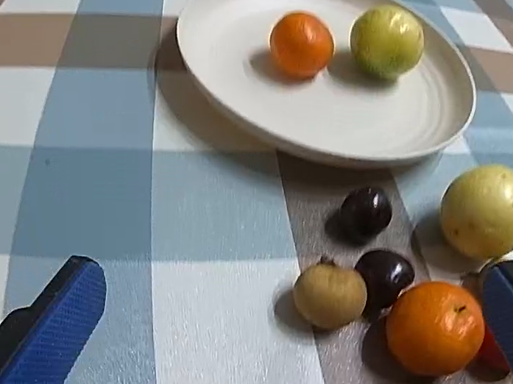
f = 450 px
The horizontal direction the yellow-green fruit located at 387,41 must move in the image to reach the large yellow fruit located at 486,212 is right.
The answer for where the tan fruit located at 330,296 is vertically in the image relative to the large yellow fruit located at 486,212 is down.
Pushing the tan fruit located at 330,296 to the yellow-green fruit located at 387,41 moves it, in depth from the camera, farther
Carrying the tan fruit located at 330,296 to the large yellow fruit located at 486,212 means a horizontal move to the right in the frame.
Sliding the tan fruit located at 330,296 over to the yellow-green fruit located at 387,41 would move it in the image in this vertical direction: up.
